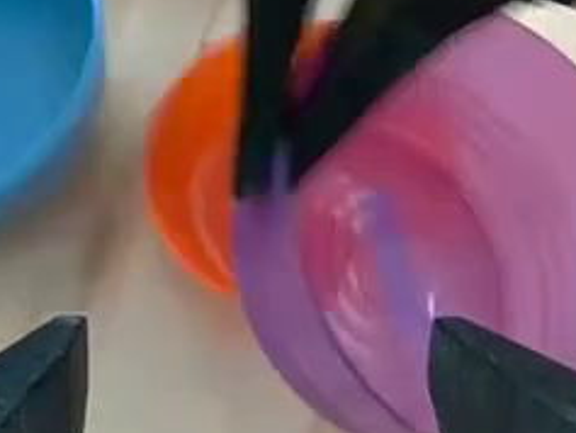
Q: Estimate how far from the lens the point at 20,419 is. Answer in cm. Leave out the unit.
A: 7.4
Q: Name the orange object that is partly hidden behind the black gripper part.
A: a bowl
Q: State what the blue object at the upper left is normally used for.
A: holding food or small items
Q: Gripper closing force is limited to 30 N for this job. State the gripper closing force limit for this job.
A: 30 N
Q: Depth to the orange bowl seen at 188,188, please. Answer in cm. Leave out the unit.
A: 33.1
Q: Work out how far the orange bowl seen at 188,188 is from the point at 210,246. Answer in cm. Leave out the unit.
A: 2.7
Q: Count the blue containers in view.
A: one
